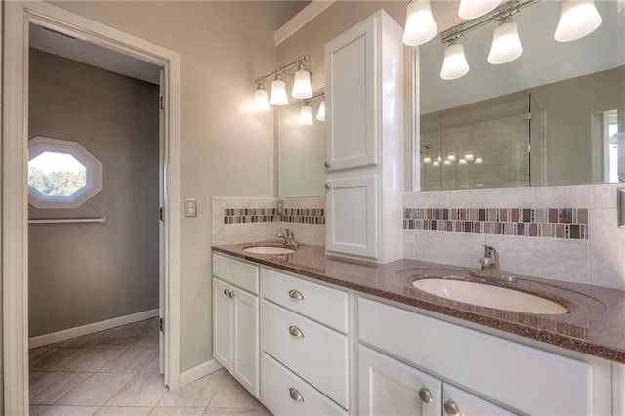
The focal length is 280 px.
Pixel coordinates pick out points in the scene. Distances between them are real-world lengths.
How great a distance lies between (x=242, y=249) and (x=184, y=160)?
66 cm

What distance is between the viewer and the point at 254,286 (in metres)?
1.44

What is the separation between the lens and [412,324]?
31.4 inches

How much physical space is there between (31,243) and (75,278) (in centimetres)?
42

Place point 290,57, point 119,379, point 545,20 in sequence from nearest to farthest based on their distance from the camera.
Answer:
point 545,20 < point 119,379 < point 290,57

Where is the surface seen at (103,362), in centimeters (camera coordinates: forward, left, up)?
(196, 148, -109)

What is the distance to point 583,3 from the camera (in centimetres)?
90

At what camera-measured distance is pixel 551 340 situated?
1.84ft

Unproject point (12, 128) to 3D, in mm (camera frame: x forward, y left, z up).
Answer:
(1220, 1321, 350)

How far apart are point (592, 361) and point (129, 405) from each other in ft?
6.55

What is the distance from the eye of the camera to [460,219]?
3.93ft

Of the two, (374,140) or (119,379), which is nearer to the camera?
(374,140)

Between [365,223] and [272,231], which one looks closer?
[365,223]

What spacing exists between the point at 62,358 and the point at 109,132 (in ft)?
6.11

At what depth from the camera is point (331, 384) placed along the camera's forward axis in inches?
40.8

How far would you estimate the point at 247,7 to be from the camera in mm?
2055

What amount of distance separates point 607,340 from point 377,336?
0.53 m

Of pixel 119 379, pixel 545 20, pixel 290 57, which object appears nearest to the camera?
pixel 545 20

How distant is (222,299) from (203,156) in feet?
3.02

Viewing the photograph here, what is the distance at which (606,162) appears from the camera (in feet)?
2.92

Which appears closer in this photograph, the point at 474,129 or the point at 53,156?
the point at 474,129

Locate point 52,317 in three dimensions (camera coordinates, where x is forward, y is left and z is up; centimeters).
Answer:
(226, 212, -89)

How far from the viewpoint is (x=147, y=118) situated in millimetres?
2768
